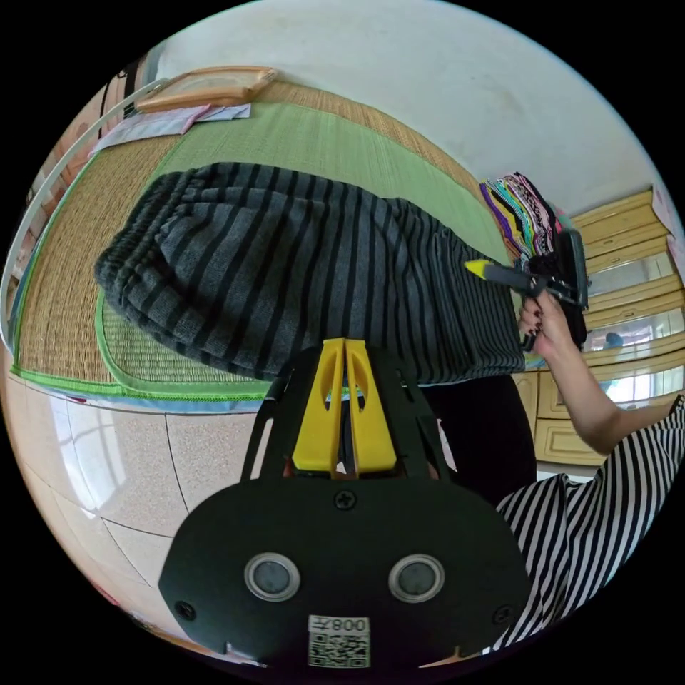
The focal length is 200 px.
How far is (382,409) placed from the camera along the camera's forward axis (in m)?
0.081

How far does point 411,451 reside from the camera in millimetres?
64

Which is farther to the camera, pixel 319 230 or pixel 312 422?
pixel 319 230

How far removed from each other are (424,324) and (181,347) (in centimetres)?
28.3

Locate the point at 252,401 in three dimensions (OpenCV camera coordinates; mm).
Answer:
(-94, 53, 183)

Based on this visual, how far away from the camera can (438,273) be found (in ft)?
1.044

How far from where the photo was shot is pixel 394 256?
0.895ft

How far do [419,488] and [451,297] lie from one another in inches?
13.66

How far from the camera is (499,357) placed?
0.331 m

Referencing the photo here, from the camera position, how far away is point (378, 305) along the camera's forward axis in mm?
231

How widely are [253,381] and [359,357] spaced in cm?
12.5

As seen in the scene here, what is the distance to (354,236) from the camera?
9.27 inches

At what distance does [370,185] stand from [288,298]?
317mm

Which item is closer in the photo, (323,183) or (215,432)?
(323,183)

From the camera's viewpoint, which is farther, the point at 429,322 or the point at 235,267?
the point at 429,322

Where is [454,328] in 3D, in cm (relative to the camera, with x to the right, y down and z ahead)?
(18.0, -3.3, 30.6)

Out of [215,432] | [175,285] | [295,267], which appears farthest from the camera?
[215,432]

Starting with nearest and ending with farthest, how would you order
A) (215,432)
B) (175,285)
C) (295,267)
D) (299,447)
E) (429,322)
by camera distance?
(299,447)
(175,285)
(295,267)
(429,322)
(215,432)

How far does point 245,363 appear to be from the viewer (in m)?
0.150

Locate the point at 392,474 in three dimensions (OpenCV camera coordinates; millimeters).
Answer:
(16, 44, 61)

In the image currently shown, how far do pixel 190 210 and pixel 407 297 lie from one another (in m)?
0.287

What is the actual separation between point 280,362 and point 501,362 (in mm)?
399

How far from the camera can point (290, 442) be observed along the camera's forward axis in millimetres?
67
